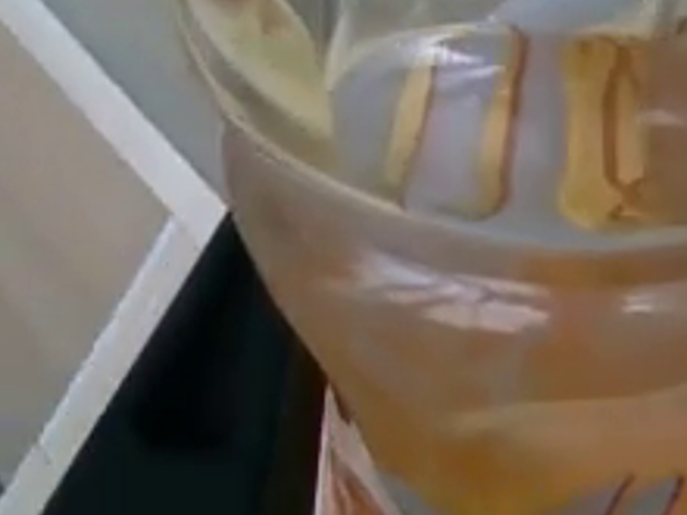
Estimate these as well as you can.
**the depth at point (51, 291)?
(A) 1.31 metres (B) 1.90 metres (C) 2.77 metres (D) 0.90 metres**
(A) 1.31 metres

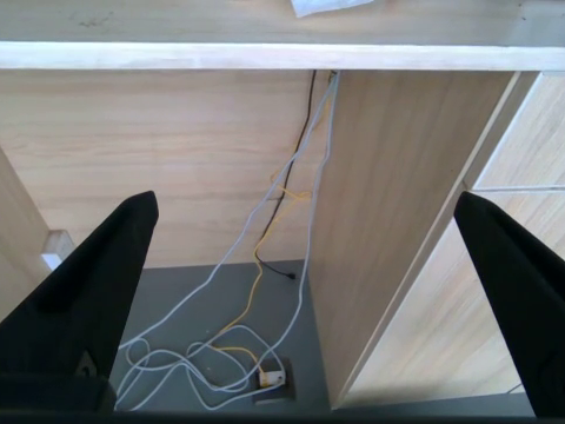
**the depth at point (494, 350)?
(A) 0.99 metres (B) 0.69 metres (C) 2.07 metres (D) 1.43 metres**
(B) 0.69 metres

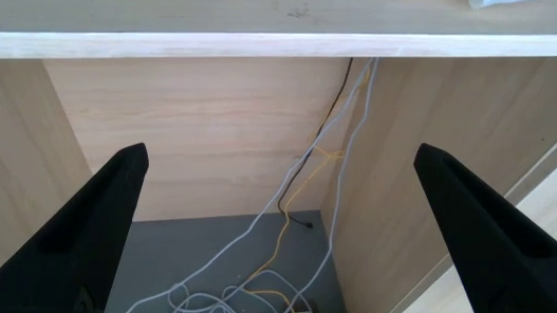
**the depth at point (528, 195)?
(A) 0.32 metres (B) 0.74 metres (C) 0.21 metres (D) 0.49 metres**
(D) 0.49 metres

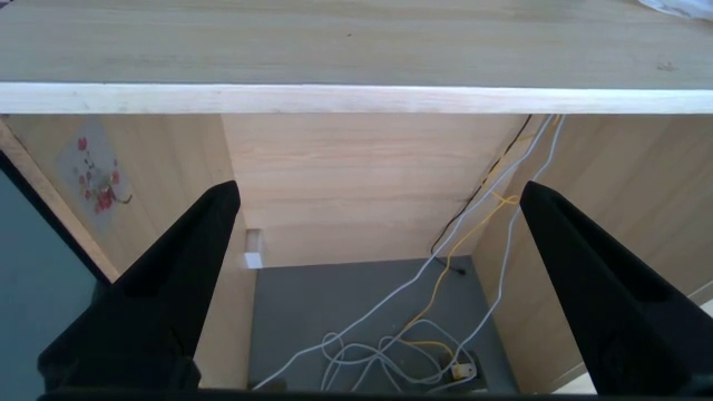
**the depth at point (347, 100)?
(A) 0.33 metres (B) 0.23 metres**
(B) 0.23 metres

